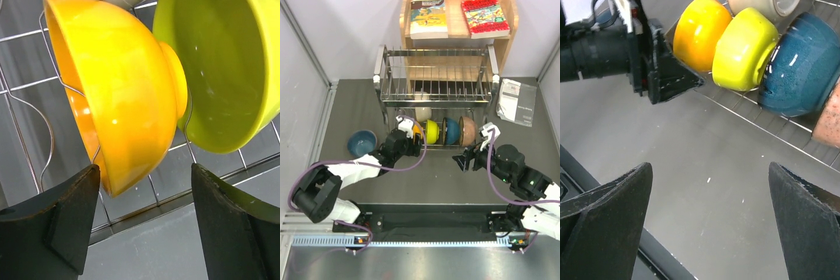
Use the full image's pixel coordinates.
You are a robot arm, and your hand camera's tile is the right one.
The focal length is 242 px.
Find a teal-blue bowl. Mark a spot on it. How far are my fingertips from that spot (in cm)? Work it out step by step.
Where the fingertips would meet: at (709, 167), depth ≈ 14.9 cm
Teal-blue bowl: at (802, 64), depth ≈ 23.4 cm
Ahead = object depth - fingertip depth = 23.4 - 14.9 = 8.5 cm
Right of the fingertips ≈ 8.8 cm
Down from the fingertips ≈ -8.8 cm
Distance = sqrt(ahead^2 + right^2 + down^2) = sqrt(8.5^2 + 8.8^2 + (-8.8)^2) = 15.1 cm
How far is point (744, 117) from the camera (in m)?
0.390
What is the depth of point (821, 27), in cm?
24.4
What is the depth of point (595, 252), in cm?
7.7
